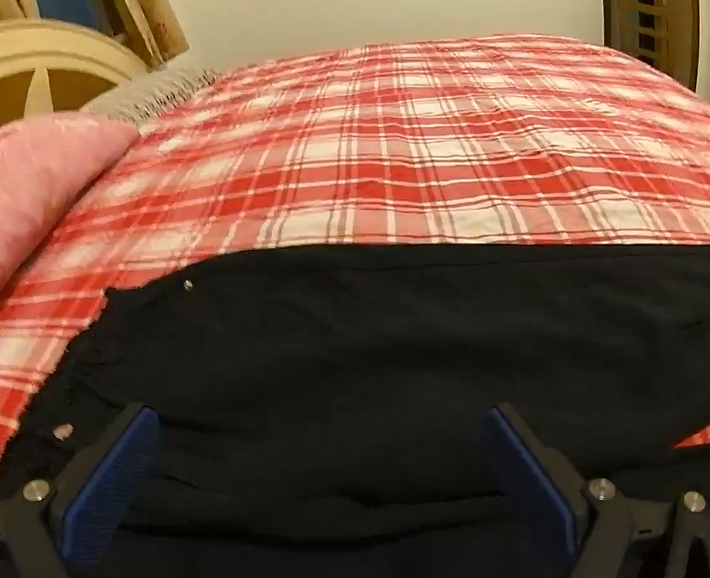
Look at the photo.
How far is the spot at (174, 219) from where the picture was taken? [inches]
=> approx. 16.4 in
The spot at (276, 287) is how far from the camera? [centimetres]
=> approx. 26.9 cm
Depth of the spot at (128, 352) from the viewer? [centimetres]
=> approx. 24.7 cm
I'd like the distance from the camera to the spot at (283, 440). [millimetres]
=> approx. 186 mm
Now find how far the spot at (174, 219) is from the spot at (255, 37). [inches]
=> approx. 60.6 in
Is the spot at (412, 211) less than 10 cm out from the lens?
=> nope
